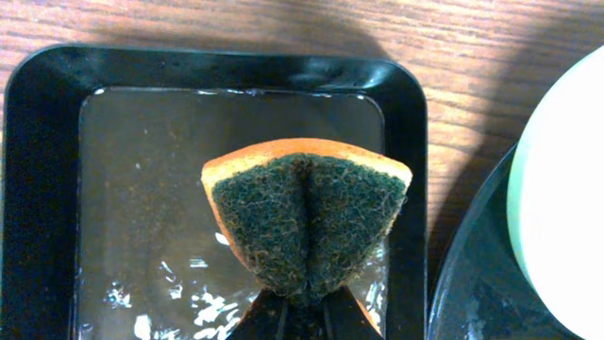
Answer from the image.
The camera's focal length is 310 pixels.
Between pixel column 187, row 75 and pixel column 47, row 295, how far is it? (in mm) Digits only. 127
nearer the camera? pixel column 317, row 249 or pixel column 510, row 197 pixel column 317, row 249
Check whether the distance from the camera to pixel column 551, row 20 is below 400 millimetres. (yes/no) yes
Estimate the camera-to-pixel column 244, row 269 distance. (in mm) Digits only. 174
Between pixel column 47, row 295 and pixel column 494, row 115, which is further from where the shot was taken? pixel column 494, row 115
